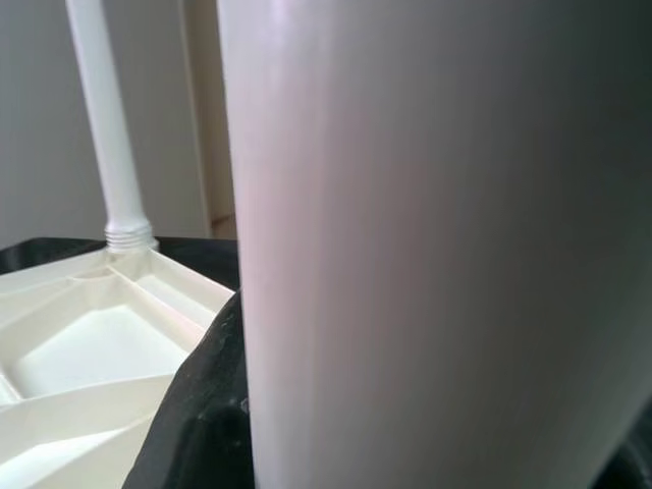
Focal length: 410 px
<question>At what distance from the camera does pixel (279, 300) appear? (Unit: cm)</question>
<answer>6.5</answer>
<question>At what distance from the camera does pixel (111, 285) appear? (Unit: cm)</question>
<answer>41.9</answer>
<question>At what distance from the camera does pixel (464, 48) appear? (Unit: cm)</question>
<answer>4.6</answer>
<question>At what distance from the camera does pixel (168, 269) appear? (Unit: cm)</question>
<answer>42.9</answer>
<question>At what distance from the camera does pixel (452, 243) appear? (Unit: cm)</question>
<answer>5.4</answer>
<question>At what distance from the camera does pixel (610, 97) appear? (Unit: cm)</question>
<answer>4.7</answer>
